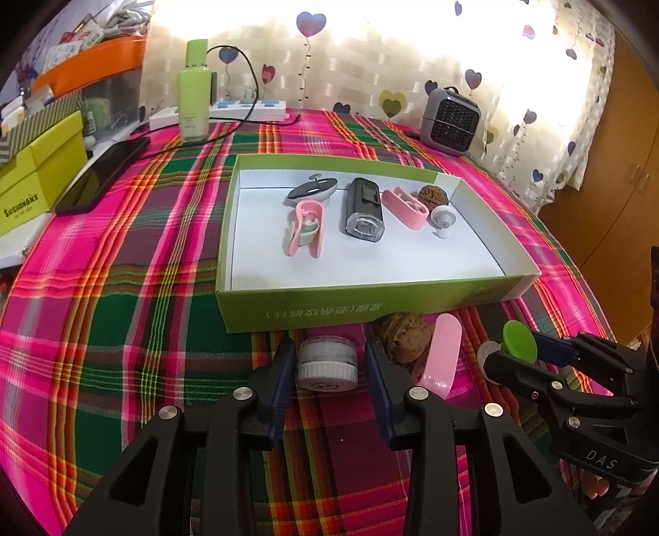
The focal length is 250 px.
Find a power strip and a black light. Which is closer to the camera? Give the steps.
Power strip: pixel (231, 111), depth ~ 33.1 cm
Black light: pixel (363, 206), depth ~ 18.4 cm
Compare the depths: 18.4 < 33.1
Answer: black light
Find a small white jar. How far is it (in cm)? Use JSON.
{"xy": [328, 363], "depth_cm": 10.0}
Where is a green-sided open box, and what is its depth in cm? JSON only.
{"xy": [371, 303], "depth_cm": 12.7}
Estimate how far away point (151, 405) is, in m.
0.091
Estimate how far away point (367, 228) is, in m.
0.183
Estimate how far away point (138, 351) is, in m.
0.106
